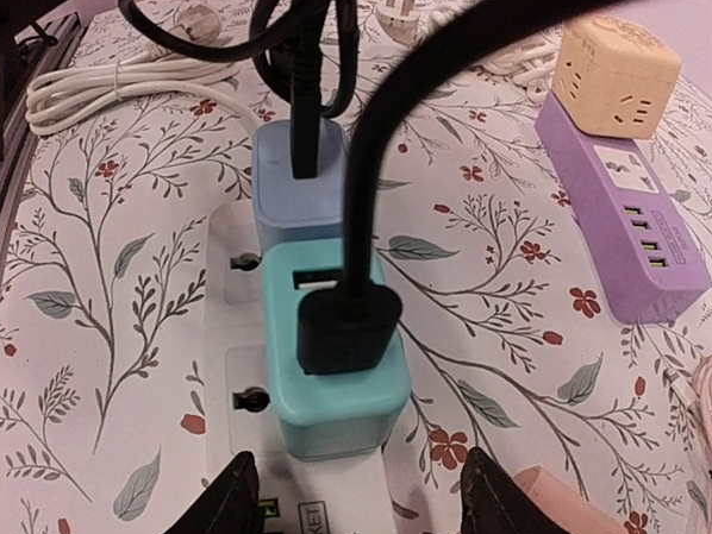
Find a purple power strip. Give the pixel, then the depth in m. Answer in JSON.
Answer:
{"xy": [620, 209], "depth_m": 0.164}

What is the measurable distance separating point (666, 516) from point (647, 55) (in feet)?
0.700

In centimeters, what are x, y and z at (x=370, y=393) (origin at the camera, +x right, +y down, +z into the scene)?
(0.3, 2.2, 7.0)

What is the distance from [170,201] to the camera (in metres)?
0.194

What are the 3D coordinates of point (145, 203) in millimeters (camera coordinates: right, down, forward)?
(-111, -33, 193)

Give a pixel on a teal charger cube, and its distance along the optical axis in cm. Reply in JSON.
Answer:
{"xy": [335, 388], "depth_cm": 7.0}

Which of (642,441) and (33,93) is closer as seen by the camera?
(642,441)

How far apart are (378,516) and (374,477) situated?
0.036ft

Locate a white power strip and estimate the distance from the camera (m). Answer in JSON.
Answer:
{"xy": [236, 334], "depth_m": 0.121}

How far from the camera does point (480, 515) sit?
0.254 ft

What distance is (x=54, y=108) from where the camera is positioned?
0.218 meters

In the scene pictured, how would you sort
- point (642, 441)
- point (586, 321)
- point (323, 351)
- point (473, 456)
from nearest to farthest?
point (323, 351) < point (473, 456) < point (642, 441) < point (586, 321)

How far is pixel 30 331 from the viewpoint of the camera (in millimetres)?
146

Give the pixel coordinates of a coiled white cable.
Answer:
(102, 85)

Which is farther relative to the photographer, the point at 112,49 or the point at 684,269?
the point at 112,49

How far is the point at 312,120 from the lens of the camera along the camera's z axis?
0.089 m

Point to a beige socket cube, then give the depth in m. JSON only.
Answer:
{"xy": [620, 55], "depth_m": 0.151}

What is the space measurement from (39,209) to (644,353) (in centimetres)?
33.3

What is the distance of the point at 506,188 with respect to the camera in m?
0.211

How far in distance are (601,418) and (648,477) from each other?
3.5 cm

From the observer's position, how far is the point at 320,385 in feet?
0.228

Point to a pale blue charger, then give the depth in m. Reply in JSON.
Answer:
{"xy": [299, 186], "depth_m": 0.100}

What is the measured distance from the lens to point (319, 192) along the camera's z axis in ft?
0.325
